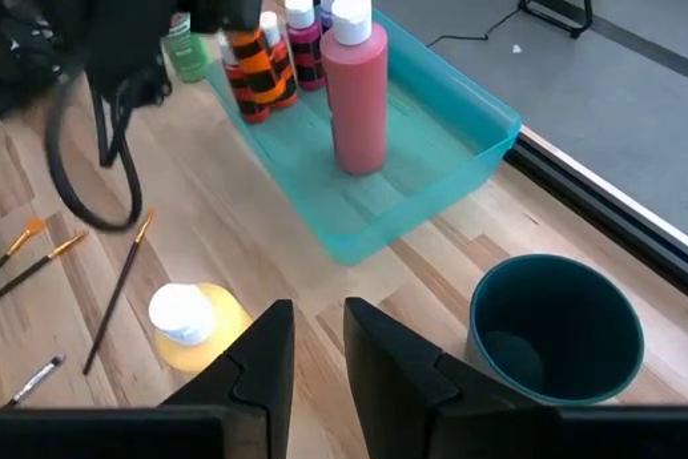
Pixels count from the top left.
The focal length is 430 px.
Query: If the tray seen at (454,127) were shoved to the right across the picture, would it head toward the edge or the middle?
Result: the edge
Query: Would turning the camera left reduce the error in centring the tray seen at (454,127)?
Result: no
